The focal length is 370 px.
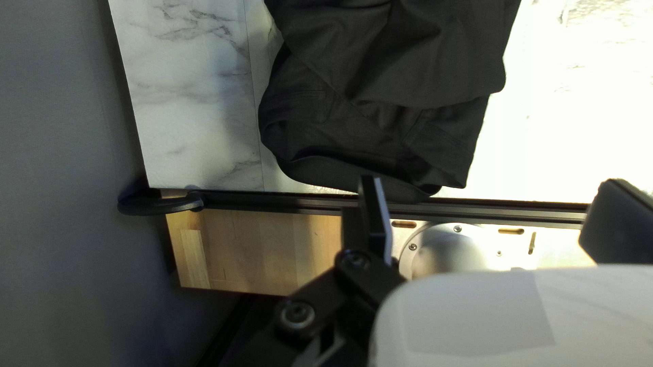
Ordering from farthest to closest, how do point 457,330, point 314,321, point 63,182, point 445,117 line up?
point 63,182 > point 445,117 > point 314,321 > point 457,330

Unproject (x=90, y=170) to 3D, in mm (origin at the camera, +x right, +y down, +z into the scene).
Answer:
(-270, -26, 419)

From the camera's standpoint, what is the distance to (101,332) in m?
0.446

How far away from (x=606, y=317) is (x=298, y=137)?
332mm

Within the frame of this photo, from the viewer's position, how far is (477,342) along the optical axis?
64 mm

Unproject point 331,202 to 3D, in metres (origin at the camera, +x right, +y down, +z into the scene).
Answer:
(0.004, 0.011, 0.431)

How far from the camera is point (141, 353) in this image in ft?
1.698

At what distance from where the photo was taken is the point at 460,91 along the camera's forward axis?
0.338 m

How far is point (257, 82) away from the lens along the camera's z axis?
403mm

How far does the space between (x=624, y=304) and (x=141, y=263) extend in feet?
1.790

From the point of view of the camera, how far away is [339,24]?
0.330 meters

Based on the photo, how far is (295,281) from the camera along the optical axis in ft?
1.650

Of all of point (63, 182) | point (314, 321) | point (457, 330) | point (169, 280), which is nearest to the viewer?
point (457, 330)

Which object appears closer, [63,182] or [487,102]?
[487,102]

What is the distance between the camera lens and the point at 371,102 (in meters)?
0.357

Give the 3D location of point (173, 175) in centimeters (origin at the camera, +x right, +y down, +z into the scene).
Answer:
(-19.6, -2.2, 46.6)

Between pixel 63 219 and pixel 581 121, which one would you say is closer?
pixel 581 121

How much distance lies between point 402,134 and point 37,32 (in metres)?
0.362

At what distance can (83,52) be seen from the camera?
40.2cm

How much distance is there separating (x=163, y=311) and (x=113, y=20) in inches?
15.94

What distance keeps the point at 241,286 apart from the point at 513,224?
0.361 m

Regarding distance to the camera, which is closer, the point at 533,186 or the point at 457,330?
the point at 457,330
